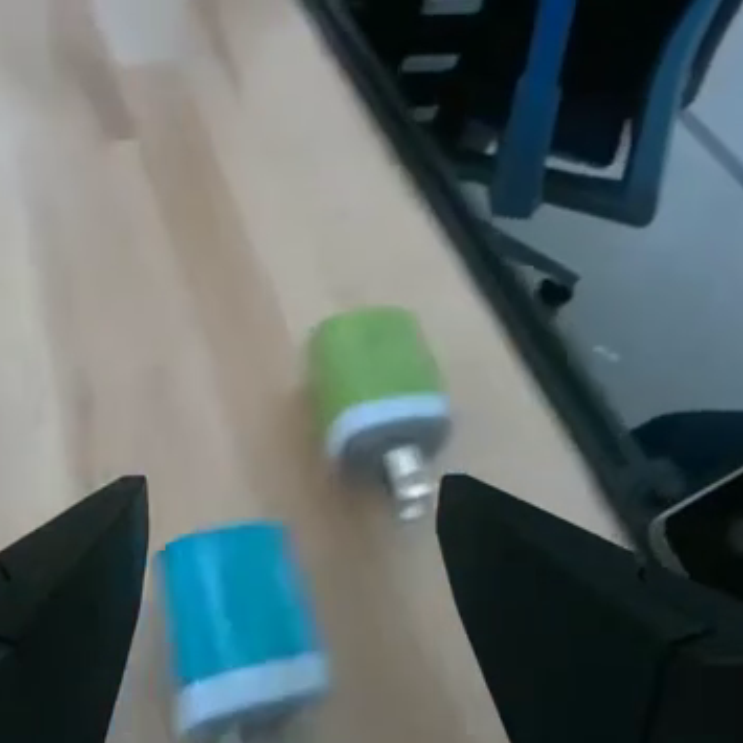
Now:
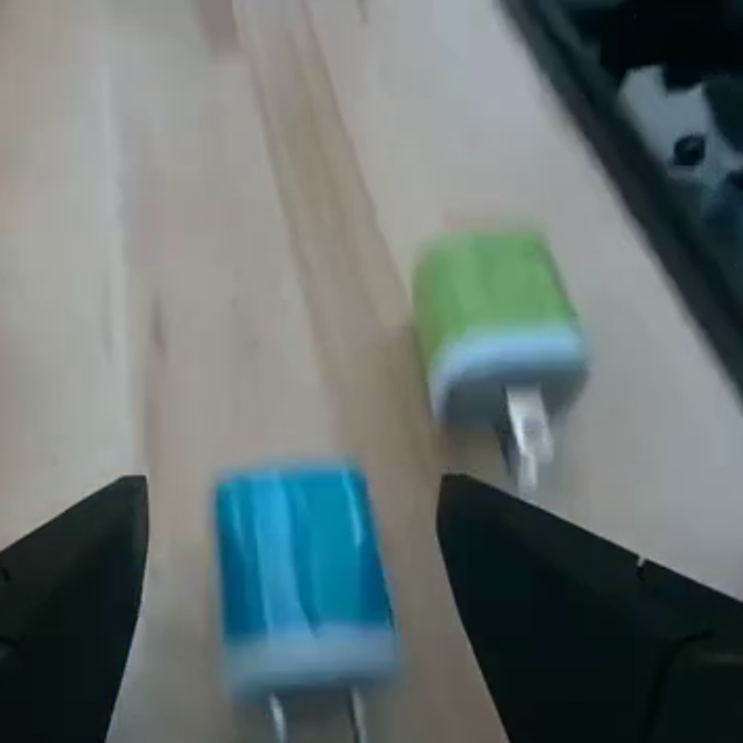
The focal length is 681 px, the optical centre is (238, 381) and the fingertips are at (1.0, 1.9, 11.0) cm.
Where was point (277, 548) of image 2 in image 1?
[219, 598]
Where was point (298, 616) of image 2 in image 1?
[244, 655]
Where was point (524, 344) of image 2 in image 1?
[403, 405]
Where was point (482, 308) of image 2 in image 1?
[370, 378]
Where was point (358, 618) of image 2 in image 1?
[296, 652]
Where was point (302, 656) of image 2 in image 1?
[251, 688]
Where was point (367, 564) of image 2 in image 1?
[297, 604]
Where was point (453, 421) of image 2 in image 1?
[347, 474]
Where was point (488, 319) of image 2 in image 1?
[375, 386]
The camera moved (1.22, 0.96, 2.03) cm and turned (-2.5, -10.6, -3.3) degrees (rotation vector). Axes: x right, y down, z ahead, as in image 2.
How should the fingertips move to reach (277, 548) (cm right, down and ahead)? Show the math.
In image 1: (219, 598)
Lens distortion: small
Corrected for the turn = (219, 598) rotated by (2.5, 10.6, 3.3) degrees = (334, 570)
Disparity in x = 334 - 277 = 57 px
Pixels from centre = 334 - 238 = 96 px
Depth = (focal length * move right - pixels from centre * move ahead) / disparity = (681 * 1.22 - 96 * 2.03) / 57 = (830.82 - 194.88) / 57 = 635.94 / 57 = 11.2 cm
Right of the camera = (x - centre x) * depth / focal length = (277 - 238) * 11.2 / 681 = 0.6 cm
Down from the camera = (y - centre y) * depth / focal length = (548 - 381) * 11.2 / 681 = 2.7 cm
From the fingertips = (right, down, depth) - fingertips = (0.6, 2.7, 11.2) - (1.0, 1.9, 11.0) = (-0.4, 0.8, 0.2) cm
Between the fingers? yes
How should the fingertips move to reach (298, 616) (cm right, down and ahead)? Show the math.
In image 1: (244, 655)
Lens distortion: small
Corrected for the turn = (244, 655) rotated by (2.5, 10.6, 3.3) degrees = (355, 629)
Disparity in x = 355 - 298 = 57 px
Pixels from centre = 355 - 238 = 117 px
Depth = (focal length * move right - pixels from centre * move ahead) / disparity = (681 * 1.22 - 117 * 2.03) / 57 = (830.82 - 237.51) / 57 = 593.31 / 57 = 10.4 cm
Right of the camera = (x - centre x) * depth / focal length = (298 - 238) * 10.4 / 681 = 0.9 cm
Down from the camera = (y - centre y) * depth / focal length = (616 - 381) * 10.4 / 681 = 3.6 cm
From the fingertips = (right, down, depth) - fingertips = (0.9, 3.6, 10.4) - (1.0, 1.9, 11.0) = (-0.1, 1.7, -0.6) cm
Between the fingers? maybe
